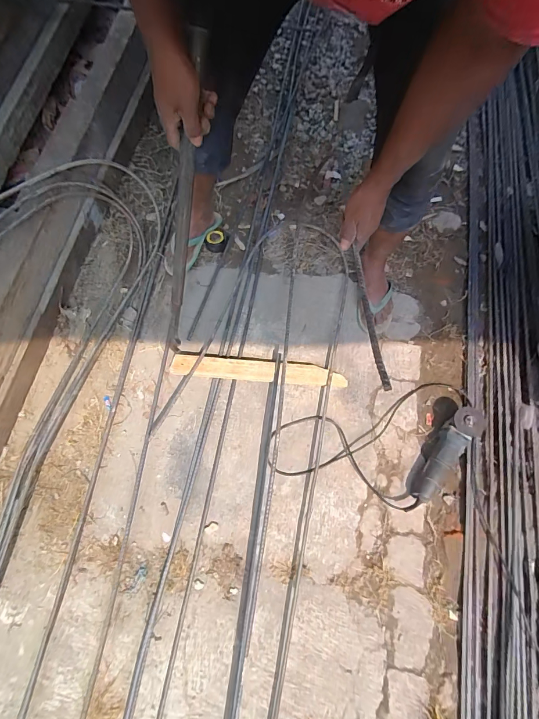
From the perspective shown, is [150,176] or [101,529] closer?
[101,529]

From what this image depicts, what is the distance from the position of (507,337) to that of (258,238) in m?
0.867

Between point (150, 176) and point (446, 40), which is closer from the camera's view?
point (446, 40)

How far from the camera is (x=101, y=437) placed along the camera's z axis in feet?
3.279

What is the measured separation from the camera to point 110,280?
1.114 metres

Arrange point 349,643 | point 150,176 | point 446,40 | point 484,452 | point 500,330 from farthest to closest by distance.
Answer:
1. point 150,176
2. point 500,330
3. point 484,452
4. point 349,643
5. point 446,40

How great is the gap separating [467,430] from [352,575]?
502 mm

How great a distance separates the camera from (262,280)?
113.1 centimetres

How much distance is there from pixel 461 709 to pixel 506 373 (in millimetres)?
877

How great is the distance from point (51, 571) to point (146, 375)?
1.869 feet

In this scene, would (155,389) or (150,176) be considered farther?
(150,176)

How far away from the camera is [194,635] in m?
0.883

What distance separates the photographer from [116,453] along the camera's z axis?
3.242 feet

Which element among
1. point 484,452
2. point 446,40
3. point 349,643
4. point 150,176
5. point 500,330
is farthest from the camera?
point 150,176

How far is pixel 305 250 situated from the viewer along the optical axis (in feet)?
3.797

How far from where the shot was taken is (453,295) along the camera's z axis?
3.756 feet

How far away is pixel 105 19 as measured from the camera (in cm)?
137.7

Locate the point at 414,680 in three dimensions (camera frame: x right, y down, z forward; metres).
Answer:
(0.355, 0.787, 0.850)

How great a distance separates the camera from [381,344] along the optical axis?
1.080 metres

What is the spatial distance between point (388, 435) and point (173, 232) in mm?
944

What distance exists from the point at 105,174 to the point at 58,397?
0.738m

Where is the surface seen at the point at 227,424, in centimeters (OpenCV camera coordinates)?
(-12.1, 18.9, 100.9)

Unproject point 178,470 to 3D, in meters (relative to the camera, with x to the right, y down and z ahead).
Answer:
(-0.257, 0.313, 0.979)
